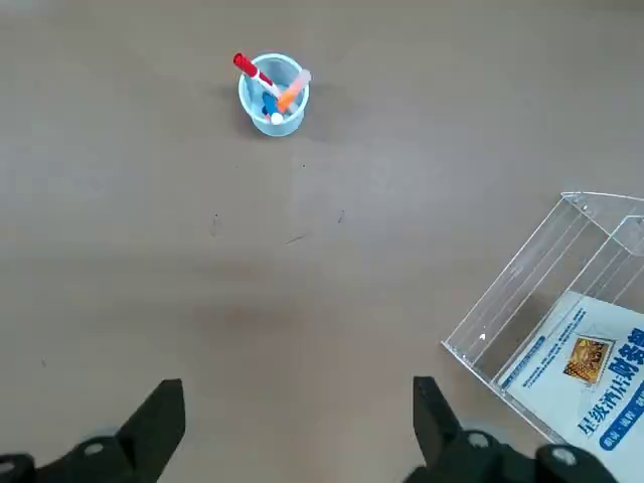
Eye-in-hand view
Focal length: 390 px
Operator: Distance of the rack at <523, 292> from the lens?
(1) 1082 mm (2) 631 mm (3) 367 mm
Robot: (2)
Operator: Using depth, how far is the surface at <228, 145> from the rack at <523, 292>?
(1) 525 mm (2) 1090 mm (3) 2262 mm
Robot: (1)
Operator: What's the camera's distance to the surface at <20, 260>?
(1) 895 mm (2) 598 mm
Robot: (2)
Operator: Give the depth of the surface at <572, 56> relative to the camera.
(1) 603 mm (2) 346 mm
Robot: (1)
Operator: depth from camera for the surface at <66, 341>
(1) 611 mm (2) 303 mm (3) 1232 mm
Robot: (1)
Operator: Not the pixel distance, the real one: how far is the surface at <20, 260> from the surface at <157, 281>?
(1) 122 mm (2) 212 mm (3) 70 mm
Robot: (2)
